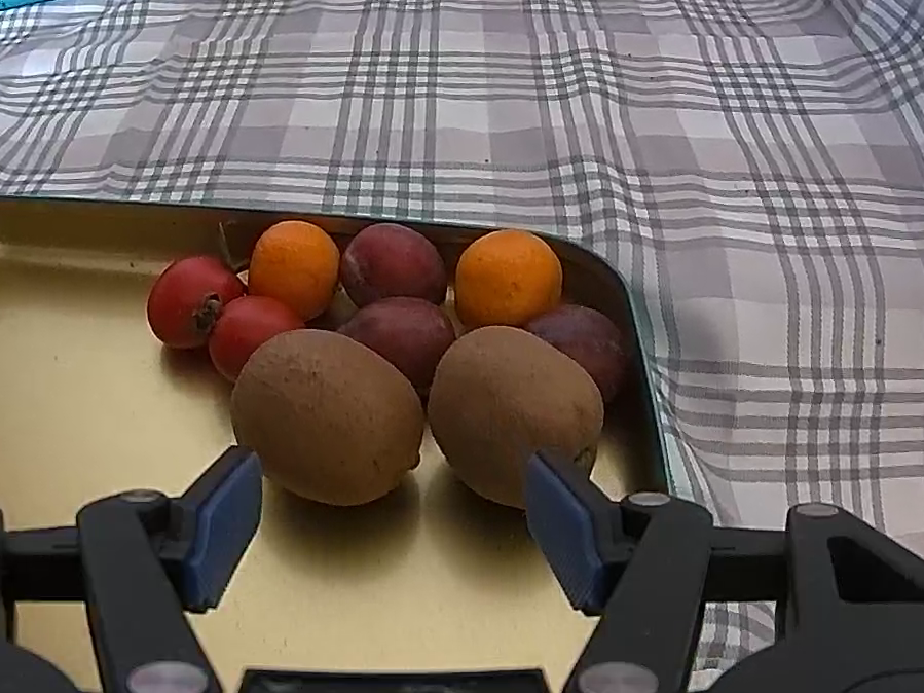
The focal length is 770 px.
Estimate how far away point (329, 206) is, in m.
0.327
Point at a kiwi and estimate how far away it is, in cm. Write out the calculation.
Location: (507, 397)
Edges: (441, 449), (584, 369)
Apparent span = sqrt((584 - 441)**2 + (449 - 369)**2) = 164 px
Actual span ~ 4.9 cm
Distance = focal length * actual span / apparent span = 770 * 4.9 / 164 = 23.0 cm
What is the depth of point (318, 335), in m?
0.235
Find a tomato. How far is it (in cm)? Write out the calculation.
Location: (192, 290)
Edges: (158, 338), (221, 261)
Apparent span = sqrt((221 - 158)**2 + (338 - 261)**2) = 99 px
Actual span ~ 3.7 cm
Distance = focal length * actual span / apparent span = 770 * 3.7 / 99 = 28.8 cm
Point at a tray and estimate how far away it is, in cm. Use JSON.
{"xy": [9, 308], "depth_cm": 29.9}
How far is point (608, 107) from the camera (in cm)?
35.8
